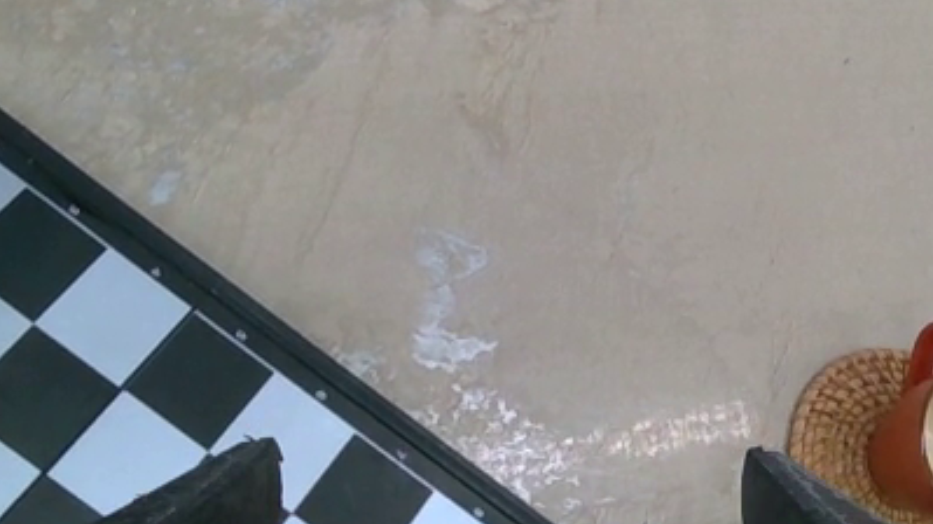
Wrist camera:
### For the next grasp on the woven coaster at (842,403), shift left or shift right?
Right.

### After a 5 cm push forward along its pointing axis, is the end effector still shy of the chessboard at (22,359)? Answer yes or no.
Yes.

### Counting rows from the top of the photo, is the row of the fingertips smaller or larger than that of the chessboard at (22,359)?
Larger.

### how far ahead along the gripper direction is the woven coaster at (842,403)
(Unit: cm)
15.7 cm.

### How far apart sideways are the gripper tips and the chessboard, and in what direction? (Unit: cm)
Left 17.0 cm.

